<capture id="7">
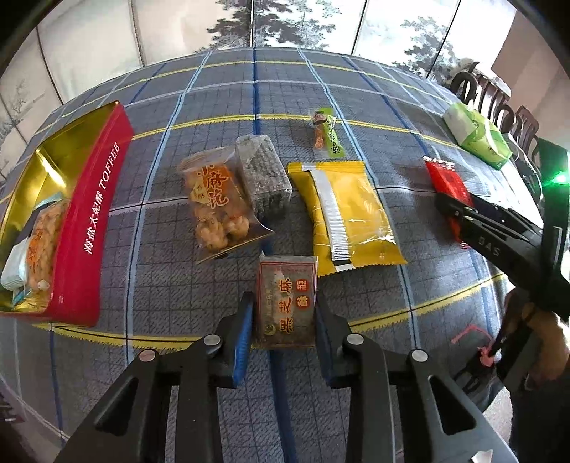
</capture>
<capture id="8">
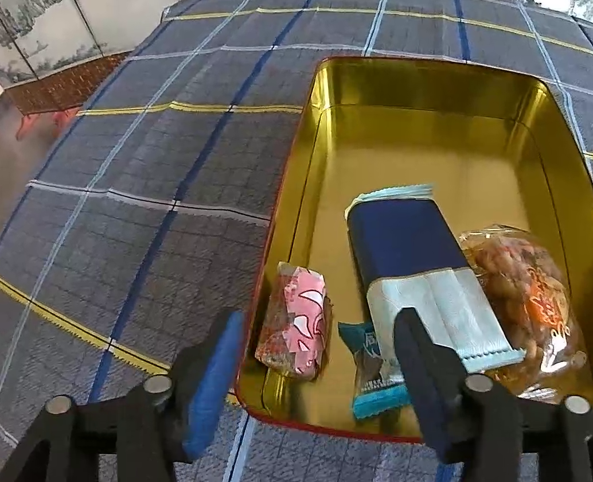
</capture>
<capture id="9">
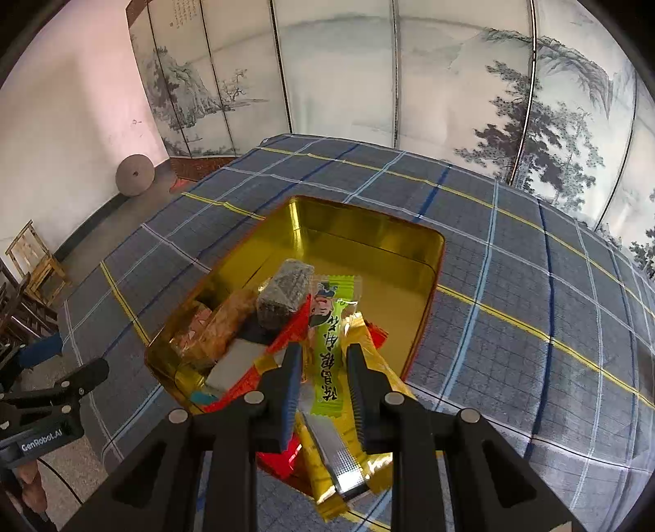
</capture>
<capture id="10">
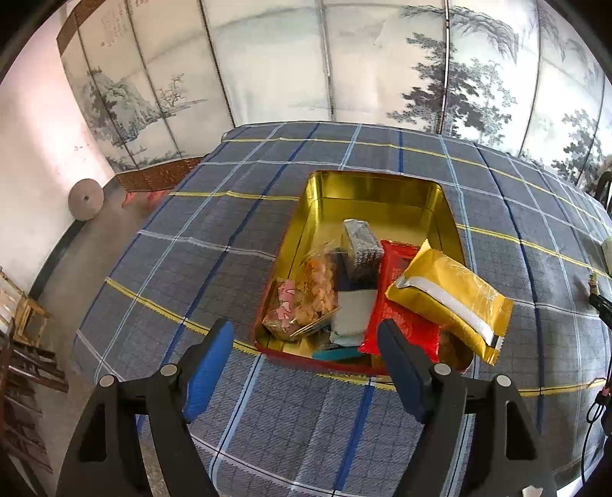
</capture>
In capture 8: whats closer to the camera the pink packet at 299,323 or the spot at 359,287 Closer: the pink packet at 299,323
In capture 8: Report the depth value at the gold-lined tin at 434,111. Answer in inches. Somewhere near 9.9 inches.
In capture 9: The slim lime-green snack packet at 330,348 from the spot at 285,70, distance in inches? Roughly 46.2 inches.
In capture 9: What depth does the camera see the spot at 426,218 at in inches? Close to 12.2 inches.
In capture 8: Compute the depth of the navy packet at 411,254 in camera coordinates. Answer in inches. Approximately 6.5 inches.
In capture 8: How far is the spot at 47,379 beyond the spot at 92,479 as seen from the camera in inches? Looks like 5.4 inches.
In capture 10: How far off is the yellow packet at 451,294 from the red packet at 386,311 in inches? They're about 1.9 inches apart.
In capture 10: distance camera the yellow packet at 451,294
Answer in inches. The camera is 5.5 inches from the yellow packet at 451,294.
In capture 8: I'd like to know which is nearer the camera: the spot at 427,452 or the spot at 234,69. Pretty sure it's the spot at 427,452.
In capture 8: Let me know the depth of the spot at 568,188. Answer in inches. 6.8 inches, roughly.
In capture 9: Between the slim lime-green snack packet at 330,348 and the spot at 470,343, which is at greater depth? Farther: the spot at 470,343
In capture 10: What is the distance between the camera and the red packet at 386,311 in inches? The depth is 6.3 inches.
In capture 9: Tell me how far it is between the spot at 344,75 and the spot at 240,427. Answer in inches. It comes to 43.3 inches.
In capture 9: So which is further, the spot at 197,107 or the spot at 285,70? The spot at 197,107 is more distant.
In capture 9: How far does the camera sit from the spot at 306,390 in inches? Roughly 4.5 inches from the viewpoint.
